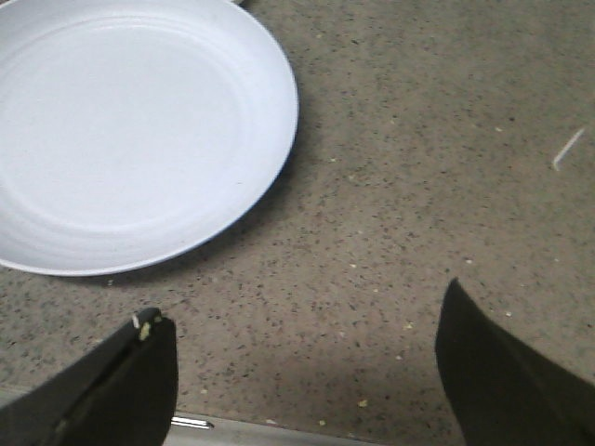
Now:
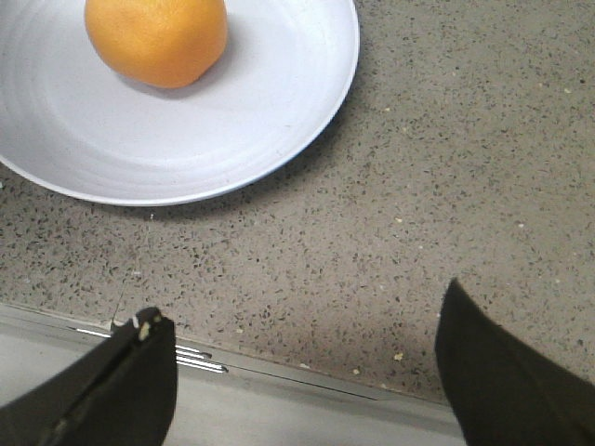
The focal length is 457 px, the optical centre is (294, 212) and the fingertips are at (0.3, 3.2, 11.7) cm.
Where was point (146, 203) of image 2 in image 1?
[104, 272]
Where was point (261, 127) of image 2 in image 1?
[214, 186]
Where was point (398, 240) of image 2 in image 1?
[354, 285]
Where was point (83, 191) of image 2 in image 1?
[39, 265]
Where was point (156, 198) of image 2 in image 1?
[114, 265]
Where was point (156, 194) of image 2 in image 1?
[113, 261]
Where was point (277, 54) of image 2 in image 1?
[225, 115]
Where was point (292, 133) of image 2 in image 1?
[244, 189]
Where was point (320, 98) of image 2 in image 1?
[267, 154]
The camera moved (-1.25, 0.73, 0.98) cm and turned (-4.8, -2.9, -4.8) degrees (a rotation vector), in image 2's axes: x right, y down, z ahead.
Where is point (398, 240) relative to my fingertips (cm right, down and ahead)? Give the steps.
Same point in image 1: (354, 285)
Lens distortion: small
Corrected for the turn = (354, 285) rotated by (4.8, 2.9, 4.8) degrees = (372, 252)
Shift in x = 372 - 398 = -26 px
Pixels from centre = 372 - 294 = 78 px
Depth = (focal length × move right - pixels from centre × move ahead) / shift = (457 × (-1.25) - 78 × 0.98) / (-26) = (-571.25 - 76.44) / (-26) = -647.69 / (-26) = 24.9 cm
Right of the camera = (x - centre x) × depth / focal length = (398 - 294) × 24.9 / 457 = 5.7 cm
Down from the camera = (y - centre y) × depth / focal length = (240 - 212) × 24.9 / 457 = 1.5 cm
Offset = (right, down, depth) - fingertips = (5.7, 1.5, 24.9) - (0.3, 3.2, 11.7) = (5.4, -1.7, 13.2) cm
If I closed now, would that point be between the fingertips? no
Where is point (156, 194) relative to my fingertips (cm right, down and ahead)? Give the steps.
Same point in image 1: (113, 261)
Lens distortion: small
Corrected for the turn = (113, 261) rotated by (4.8, 2.9, 4.8) degrees = (138, 208)
Shift in x = 138 - 156 = -18 px
Pixels from centre = 138 - 294 = -156 px
Depth = (focal length × move right - pixels from centre × move ahead) / shift = (457 × (-1.25) - (-156) × 0.98) / (-18) = (-571.25 - (-152.88)) / (-18) = -418.37 / (-18) = 23.2 cm
Right of the camera = (x - centre x) × depth / focal length = (156 - 294) × 23.2 / 457 = -7.0 cm
Down from the camera = (y - centre y) × depth / focal length = (194 - 212) × 23.2 / 457 = -0.9 cm
Offset = (right, down, depth) - fingertips = (-7.0, -0.9, 23.2) - (0.3, 3.2, 11.7) = (-7.3, -4.1, 11.5) cm
If I closed now, would that point be between the fingertips? no
